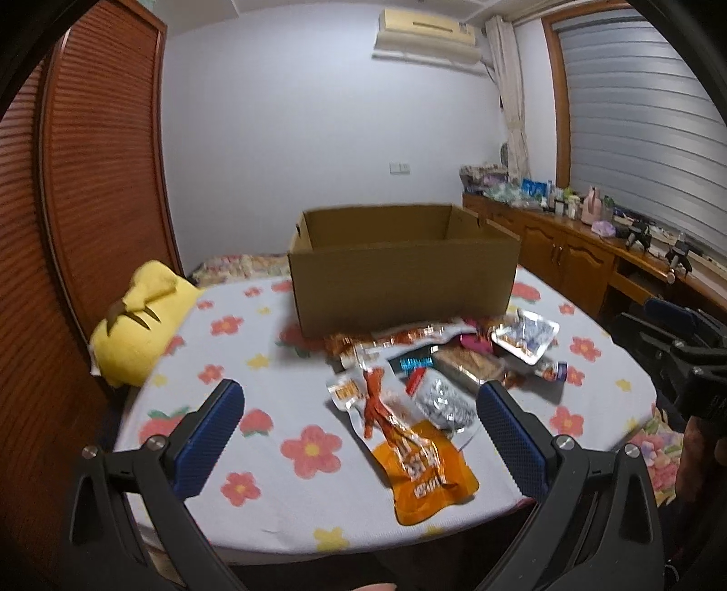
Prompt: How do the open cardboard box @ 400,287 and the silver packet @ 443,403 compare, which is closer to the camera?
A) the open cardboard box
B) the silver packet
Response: B

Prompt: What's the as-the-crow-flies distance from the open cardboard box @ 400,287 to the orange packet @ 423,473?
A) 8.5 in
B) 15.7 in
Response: A

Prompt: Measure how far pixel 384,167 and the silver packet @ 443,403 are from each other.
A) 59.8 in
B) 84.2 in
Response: B

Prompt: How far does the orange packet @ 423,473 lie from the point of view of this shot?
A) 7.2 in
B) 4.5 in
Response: A

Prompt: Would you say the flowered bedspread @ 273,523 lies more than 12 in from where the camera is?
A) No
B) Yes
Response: A

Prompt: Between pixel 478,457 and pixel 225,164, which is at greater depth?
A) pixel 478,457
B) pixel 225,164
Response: B

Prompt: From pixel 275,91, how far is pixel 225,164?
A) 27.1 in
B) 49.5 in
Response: A

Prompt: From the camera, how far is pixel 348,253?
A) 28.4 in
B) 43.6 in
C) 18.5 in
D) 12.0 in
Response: D

